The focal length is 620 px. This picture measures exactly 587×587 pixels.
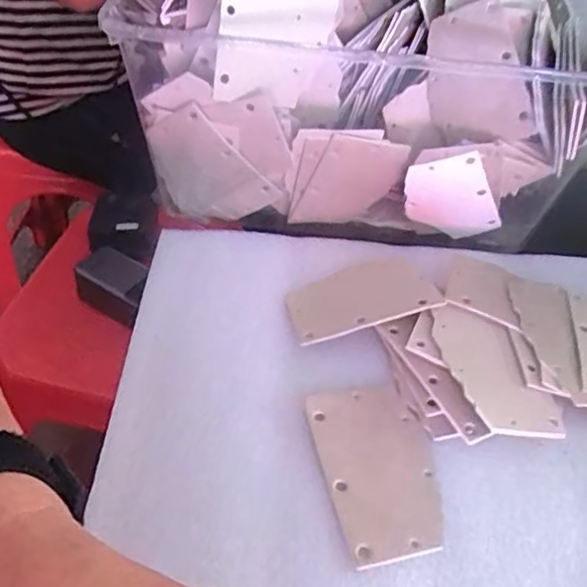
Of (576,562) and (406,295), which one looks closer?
(576,562)

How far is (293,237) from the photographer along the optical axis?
41.6cm

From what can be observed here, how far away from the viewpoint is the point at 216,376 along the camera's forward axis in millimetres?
335

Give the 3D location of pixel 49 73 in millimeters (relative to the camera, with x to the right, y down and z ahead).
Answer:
(-340, -307, 851)

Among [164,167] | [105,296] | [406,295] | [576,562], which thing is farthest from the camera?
[105,296]

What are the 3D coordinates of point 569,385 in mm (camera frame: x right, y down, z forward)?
(144, 47, 327)

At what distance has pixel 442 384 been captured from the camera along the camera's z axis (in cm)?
32.6

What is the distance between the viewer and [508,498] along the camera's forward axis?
0.30 metres

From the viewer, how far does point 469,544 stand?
28.5 cm

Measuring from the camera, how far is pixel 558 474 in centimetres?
31.2

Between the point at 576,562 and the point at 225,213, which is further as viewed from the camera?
the point at 225,213

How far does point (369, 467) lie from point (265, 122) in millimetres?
199

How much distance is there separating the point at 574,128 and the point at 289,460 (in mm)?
242

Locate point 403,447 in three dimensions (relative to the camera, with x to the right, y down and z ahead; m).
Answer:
(0.054, 0.076, 0.313)

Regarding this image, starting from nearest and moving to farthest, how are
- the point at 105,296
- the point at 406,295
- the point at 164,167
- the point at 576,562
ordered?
the point at 576,562 → the point at 406,295 → the point at 164,167 → the point at 105,296

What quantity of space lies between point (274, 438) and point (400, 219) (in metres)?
0.19

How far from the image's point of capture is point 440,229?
42.5cm

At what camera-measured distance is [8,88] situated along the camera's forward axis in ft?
2.78

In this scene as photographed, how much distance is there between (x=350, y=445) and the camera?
30.9 cm

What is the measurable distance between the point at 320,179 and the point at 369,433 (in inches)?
6.40

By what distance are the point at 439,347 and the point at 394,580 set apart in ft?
0.38

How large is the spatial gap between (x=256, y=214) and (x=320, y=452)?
17.9 centimetres

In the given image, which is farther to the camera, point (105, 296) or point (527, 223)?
point (105, 296)
